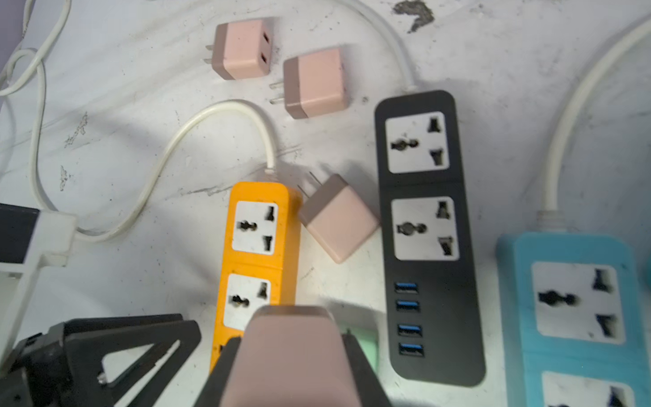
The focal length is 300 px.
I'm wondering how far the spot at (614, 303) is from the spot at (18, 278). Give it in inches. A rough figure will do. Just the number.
12
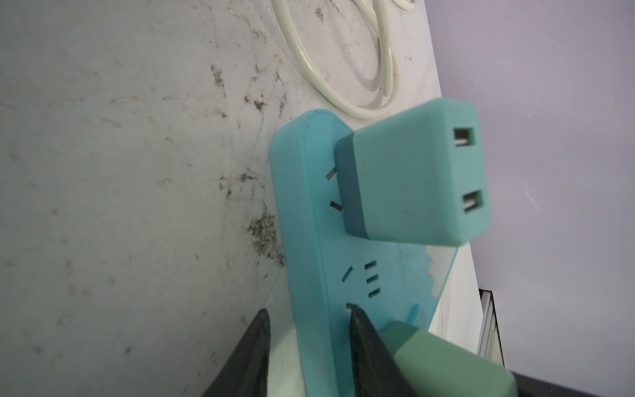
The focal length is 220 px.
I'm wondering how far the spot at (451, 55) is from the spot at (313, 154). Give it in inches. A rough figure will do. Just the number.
16
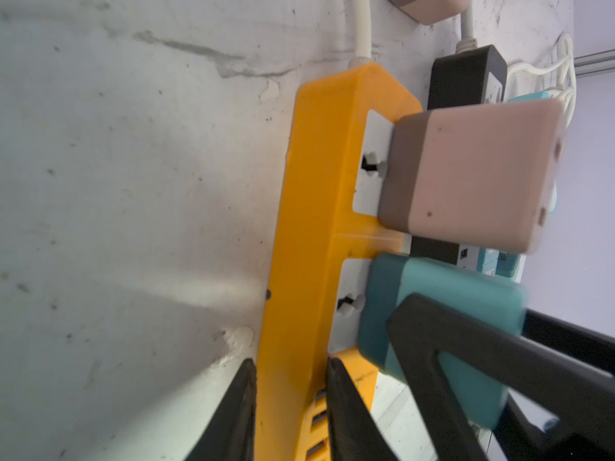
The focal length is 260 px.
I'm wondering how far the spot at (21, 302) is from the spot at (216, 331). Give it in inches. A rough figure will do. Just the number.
2
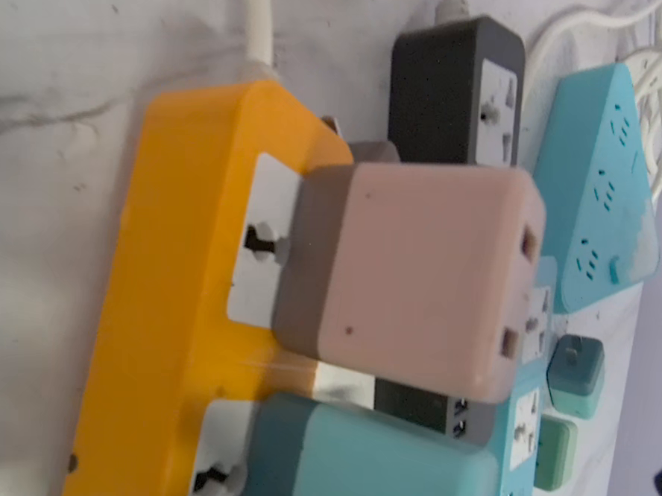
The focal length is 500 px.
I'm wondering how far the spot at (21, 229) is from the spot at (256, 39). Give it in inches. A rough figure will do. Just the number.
3
